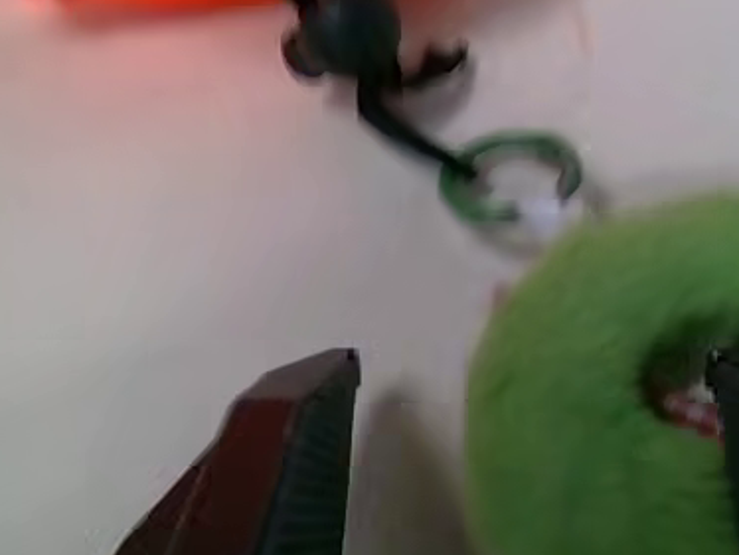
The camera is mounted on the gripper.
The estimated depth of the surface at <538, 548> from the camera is 3.5 inches.
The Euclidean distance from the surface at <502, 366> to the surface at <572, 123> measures 1.9 inches.
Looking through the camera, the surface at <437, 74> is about 5.0 inches away.
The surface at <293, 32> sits 4.9 inches from the camera.
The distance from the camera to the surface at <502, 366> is 3.9 inches.
